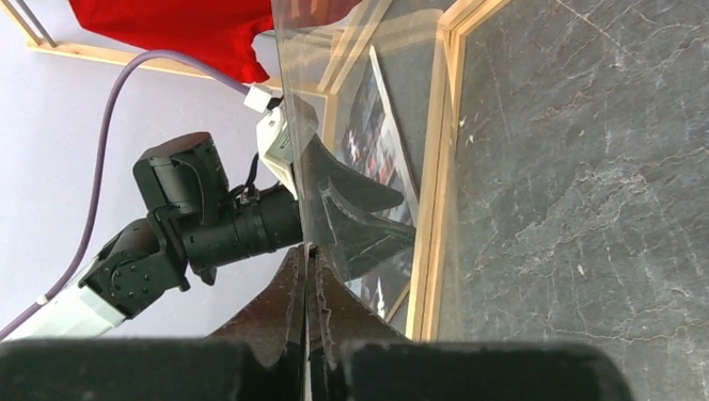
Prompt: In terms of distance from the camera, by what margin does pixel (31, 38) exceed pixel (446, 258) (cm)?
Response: 39.4 centimetres

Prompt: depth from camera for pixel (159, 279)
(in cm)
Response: 38.8 centimetres

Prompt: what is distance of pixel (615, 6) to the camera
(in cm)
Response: 25.4 centimetres

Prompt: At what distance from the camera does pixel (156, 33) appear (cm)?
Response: 53.3 centimetres

